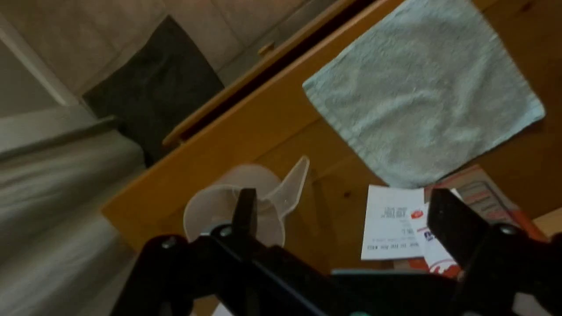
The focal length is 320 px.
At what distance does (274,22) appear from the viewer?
3.827ft

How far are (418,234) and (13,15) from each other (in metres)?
1.730

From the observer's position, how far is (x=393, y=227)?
427 mm

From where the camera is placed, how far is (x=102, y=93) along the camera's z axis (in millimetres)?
1341

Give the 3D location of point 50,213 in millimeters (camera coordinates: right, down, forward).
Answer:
(-636, 149, 882)

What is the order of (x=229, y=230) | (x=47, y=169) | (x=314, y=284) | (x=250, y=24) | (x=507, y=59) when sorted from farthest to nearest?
(x=250, y=24) → (x=47, y=169) → (x=507, y=59) → (x=229, y=230) → (x=314, y=284)

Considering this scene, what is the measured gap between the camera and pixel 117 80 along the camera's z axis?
4.331 ft

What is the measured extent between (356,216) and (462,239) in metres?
0.376

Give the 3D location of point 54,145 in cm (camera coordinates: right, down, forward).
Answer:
(-72.4, -4.3, 102.2)

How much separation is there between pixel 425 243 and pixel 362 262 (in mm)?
153

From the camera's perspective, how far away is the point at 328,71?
1.436ft

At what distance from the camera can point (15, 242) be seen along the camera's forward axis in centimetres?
77.9

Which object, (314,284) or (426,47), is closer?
(314,284)

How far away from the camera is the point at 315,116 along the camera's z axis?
0.458 m

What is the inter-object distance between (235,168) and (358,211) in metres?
0.201

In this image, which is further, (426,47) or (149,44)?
(149,44)

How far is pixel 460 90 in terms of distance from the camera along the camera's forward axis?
0.437 meters

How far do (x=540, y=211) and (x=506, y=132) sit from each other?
0.457 ft

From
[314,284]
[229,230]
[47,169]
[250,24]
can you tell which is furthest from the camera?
[250,24]

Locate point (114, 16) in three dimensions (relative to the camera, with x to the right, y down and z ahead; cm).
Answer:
(-65.8, -56.0, 126.3)

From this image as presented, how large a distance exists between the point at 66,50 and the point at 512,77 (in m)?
1.557

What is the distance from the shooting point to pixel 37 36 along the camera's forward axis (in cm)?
134.6

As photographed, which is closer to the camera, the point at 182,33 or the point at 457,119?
the point at 457,119
